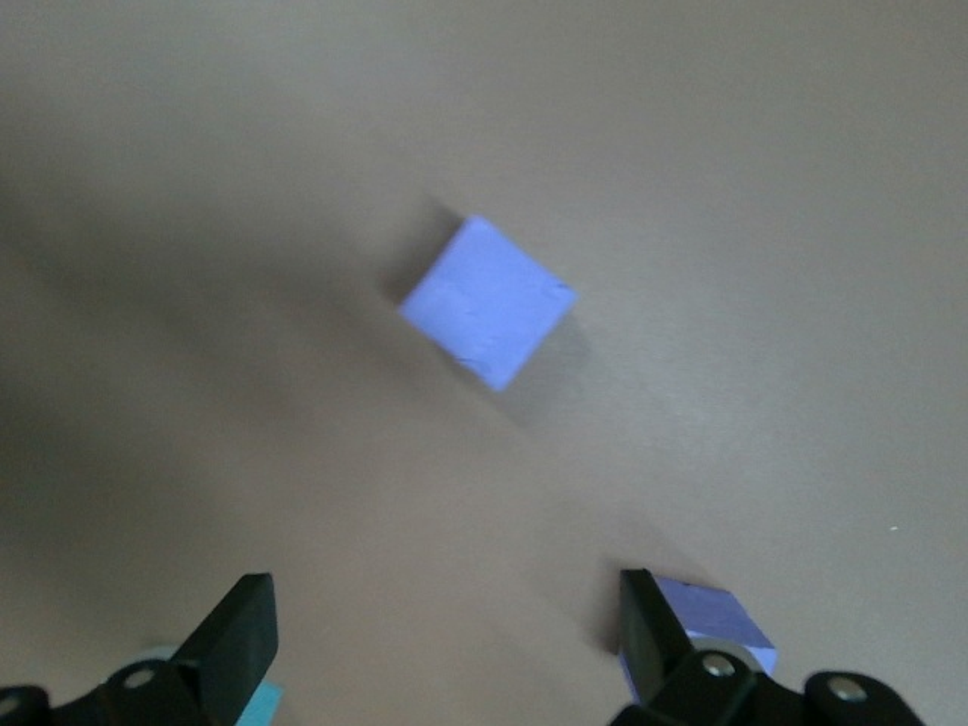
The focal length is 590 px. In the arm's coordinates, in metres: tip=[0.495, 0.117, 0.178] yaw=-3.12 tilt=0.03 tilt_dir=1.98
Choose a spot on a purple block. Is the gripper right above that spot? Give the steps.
Purple block: at (486, 303)
Where the gripper would land: (462, 423)
Error right in the image ≈ 0.014 m
Error up in the image ≈ 0.072 m
Image right, in the arm's axes = (cos(yaw), sin(yaw)) = (cos(-3.12), sin(-3.12)) = (-1.000, -0.022)
Image up, in the arm's axes = (-sin(yaw), cos(yaw)) = (0.022, -1.000)
Move = error right * image right + error up * image up = 0.014 * (-1.000, -0.022) + 0.072 * (0.022, -1.000) = (-0.012, -0.072) m
New position = tip + move = (0.495, 0.117) + (-0.012, -0.072) = (0.483, 0.045) m
Length of the move = sqrt((-0.012)^2 + (-0.072)^2) = 0.073 m
Lined up (within 0.02 m)? 0.073 >= 0.02, so no
